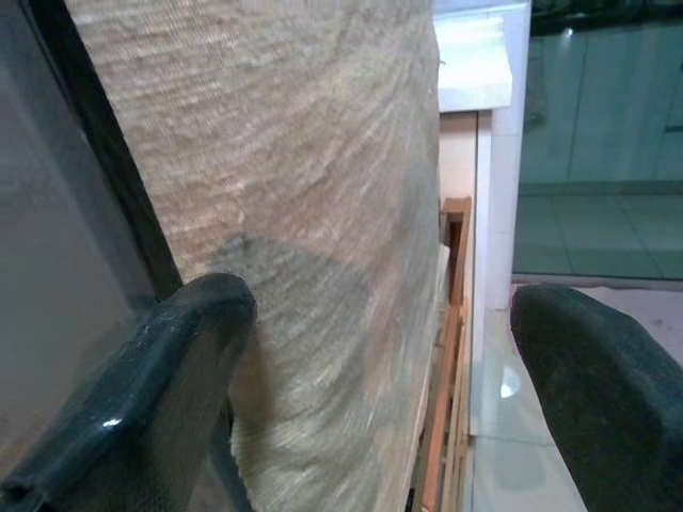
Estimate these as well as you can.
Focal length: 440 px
Q1. Please report the distance between the lens and the spot at pixel (319, 31).
A1. About 11.3 centimeters from the camera.

Q2. Please tell me the depth of the spot at pixel (58, 189) as seen from the camera.
A2. About 9.3 centimeters.

Q3. Find the distance between the spot at pixel (410, 212) and the spot at pixel (280, 291).
A3. Estimated: 12.7 centimeters.

Q4. Which of these is closer to the viewer: the spot at pixel (188, 249) or the spot at pixel (60, 37)?
A4. Pretty sure it's the spot at pixel (60, 37).

Q5. What distance separates the spot at pixel (410, 212) from the camera?
A5. It's 22.2 centimeters away.

